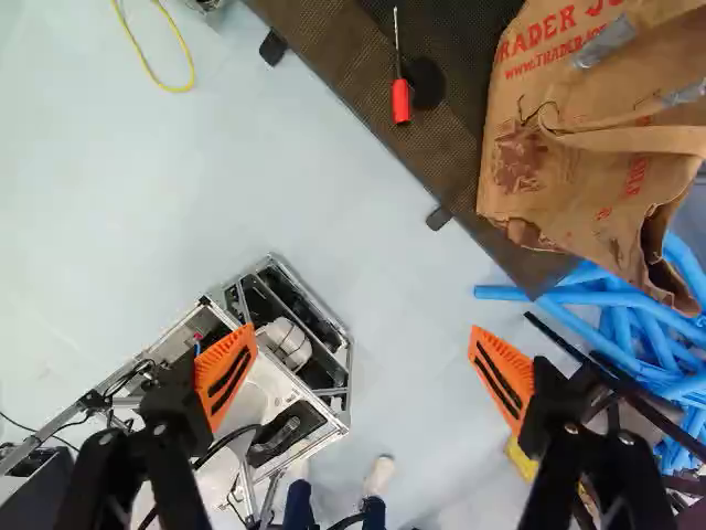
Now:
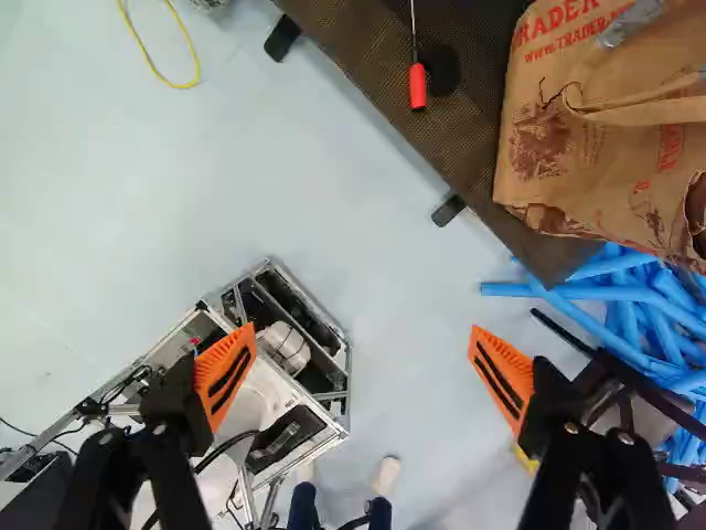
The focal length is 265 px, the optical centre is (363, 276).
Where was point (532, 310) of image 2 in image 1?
[525, 314]
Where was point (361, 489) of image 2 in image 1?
[356, 487]
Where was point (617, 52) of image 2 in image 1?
[591, 74]
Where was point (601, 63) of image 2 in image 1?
[577, 83]
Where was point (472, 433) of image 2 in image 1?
[466, 434]
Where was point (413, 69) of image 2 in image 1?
[396, 84]
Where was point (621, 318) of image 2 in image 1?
[614, 323]
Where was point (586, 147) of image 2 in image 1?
[563, 165]
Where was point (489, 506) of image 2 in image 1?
[482, 505]
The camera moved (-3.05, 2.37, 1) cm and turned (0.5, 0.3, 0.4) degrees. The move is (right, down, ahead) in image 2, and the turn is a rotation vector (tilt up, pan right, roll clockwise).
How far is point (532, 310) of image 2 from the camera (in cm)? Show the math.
Same point in image 1: (525, 314)
Lens distortion: small
Without the rotation = (525, 314) rotated by (-0.5, -0.3, -0.4) degrees = (524, 315)
Shift in x = 524 − 532 = -8 px, too small to triangulate
Depth by eye ≈ 125.5 cm
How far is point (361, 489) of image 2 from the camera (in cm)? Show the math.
Same point in image 1: (356, 487)
Lens distortion: small
Without the rotation = (356, 487) rotated by (-0.5, -0.3, -0.4) degrees = (356, 491)
Shift in x = 356 − 361 = -5 px, too small to triangulate
Depth by eye ≈ 159.3 cm
